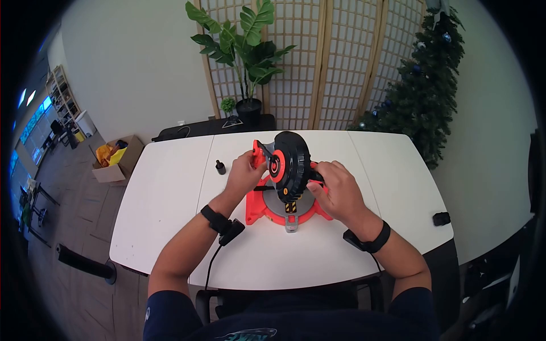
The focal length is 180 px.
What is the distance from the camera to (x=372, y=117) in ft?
3.588

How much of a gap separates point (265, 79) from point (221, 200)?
97.6 centimetres

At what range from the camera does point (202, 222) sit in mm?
316

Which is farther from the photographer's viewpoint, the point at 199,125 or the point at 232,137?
the point at 199,125

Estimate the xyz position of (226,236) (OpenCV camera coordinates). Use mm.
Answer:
(-112, 142, 362)

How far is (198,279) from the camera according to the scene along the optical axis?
1.263 feet

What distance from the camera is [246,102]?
1122 millimetres

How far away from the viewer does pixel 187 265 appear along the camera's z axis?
0.915 ft

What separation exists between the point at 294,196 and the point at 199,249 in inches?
8.60

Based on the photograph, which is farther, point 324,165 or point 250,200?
point 250,200

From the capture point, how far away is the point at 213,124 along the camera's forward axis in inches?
48.60

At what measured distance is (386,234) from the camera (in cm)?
27.3

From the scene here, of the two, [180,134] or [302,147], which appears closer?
[302,147]

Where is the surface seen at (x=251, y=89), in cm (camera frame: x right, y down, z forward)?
(-16.1, -53.5, 102.1)

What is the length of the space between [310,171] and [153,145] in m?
0.803

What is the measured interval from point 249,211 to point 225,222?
136 millimetres

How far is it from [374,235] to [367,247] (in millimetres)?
44

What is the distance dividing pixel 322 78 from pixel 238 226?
113.3cm

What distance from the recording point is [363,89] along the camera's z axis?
44.67 inches

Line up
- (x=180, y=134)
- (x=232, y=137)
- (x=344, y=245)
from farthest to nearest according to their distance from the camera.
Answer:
(x=180, y=134)
(x=232, y=137)
(x=344, y=245)

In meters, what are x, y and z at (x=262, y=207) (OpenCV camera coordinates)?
(-0.040, 0.095, 0.479)

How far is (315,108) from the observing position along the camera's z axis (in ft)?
4.199

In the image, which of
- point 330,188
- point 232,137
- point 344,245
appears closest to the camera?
point 330,188
